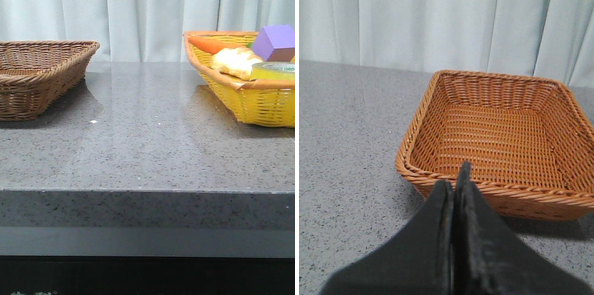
1. So how far away from us is the brown wicker basket located at (507, 137) in this picture?
47.6 centimetres.
2. Depth-wise, the surface at (397, 187) or the surface at (500, 133): which comes first?
The surface at (397, 187).
3. Checking: how far is the surface at (481, 140) from my camera right now?
46.2 centimetres.
4. Which is closer: the surface at (427, 119), the surface at (470, 12)?
The surface at (427, 119).
5. From the camera, how far is the surface at (475, 243)?
7.0 centimetres.
6. Could you estimate how far the surface at (540, 49) is from the camera?
69.3 centimetres.
